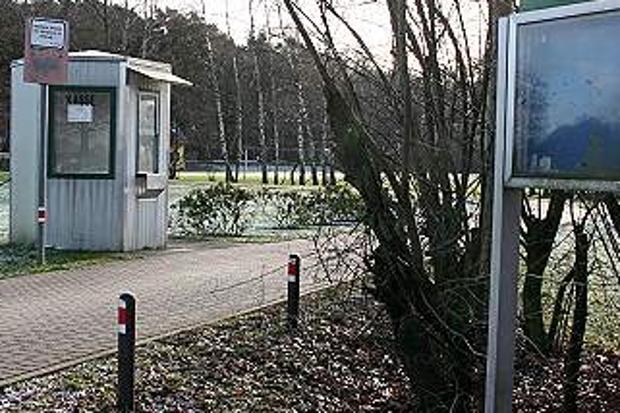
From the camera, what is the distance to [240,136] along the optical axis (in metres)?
48.7

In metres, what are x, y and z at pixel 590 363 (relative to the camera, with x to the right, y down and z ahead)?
(1.98, 1.11, 7.37)

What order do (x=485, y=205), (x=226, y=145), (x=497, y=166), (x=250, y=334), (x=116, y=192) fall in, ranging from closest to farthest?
1. (x=497, y=166)
2. (x=485, y=205)
3. (x=250, y=334)
4. (x=116, y=192)
5. (x=226, y=145)

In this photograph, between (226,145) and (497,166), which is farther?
(226,145)

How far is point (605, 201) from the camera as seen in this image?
5872 millimetres

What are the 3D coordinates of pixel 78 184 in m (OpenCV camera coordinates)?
(-3.57, -0.34, 15.63)

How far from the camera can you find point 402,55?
5.60 metres

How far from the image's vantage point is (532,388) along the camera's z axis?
22.0 feet

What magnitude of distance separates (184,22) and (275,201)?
43.3 ft

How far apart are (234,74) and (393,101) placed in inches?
1564

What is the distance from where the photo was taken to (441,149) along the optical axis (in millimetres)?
5660

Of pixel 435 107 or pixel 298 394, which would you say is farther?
pixel 298 394

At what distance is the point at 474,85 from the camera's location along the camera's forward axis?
225 inches

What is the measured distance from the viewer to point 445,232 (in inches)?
223

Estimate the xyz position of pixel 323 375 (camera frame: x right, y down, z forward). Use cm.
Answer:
(11, 139, 844)

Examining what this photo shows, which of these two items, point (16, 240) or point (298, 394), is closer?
point (298, 394)

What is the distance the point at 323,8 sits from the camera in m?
5.69

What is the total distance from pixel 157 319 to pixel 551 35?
6.81 metres

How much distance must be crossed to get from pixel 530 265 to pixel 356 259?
1.27 metres

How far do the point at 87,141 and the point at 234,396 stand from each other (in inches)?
356

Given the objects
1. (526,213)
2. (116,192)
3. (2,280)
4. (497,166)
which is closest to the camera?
(497,166)

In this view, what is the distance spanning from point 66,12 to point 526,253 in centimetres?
4465

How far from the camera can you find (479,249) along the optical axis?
568cm
